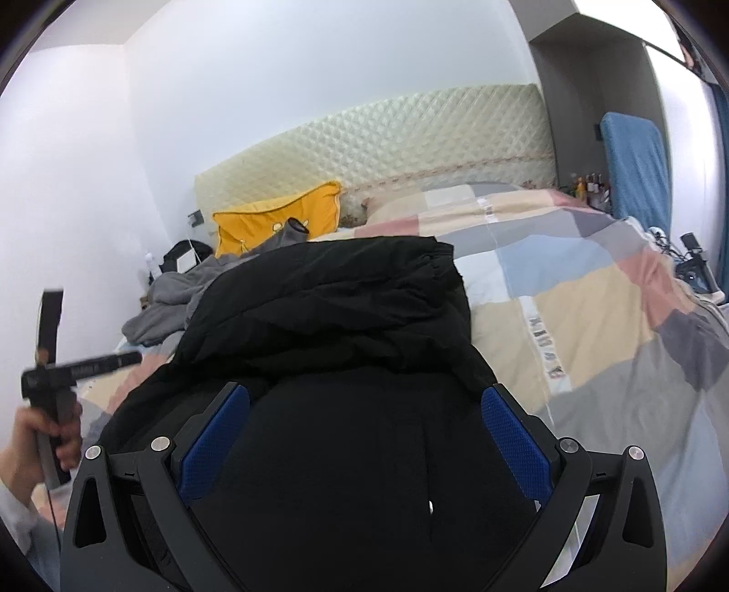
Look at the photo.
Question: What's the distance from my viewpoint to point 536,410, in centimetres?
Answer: ~23.0 cm.

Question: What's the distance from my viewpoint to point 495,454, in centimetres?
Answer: ~18.5 cm.

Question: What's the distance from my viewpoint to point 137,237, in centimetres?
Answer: ~125.6 cm.

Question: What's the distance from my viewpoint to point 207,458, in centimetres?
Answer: ~7.1 cm.

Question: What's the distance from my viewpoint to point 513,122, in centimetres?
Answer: ~85.2 cm.

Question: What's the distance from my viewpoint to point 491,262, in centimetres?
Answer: ~50.9 cm.

